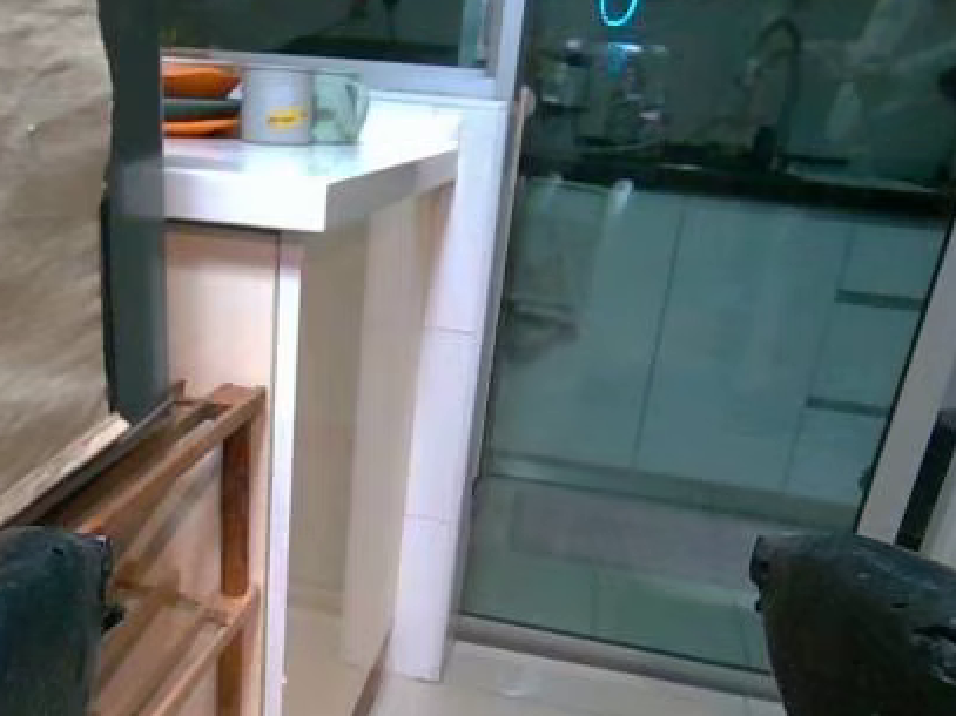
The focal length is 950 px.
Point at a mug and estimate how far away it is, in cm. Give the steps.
Pixel: (278, 90)
Edges: (243, 102), (311, 108)
Size in the image = √((311 − 243)² + (108 − 102)²) = 68 px
True size ≈ 7.0 cm
Depth = focal length × true size ÷ size in the image = 950 × 7.0 ÷ 68 = 97.8 cm
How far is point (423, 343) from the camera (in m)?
1.159
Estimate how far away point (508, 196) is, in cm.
113.1
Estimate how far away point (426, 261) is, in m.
1.093
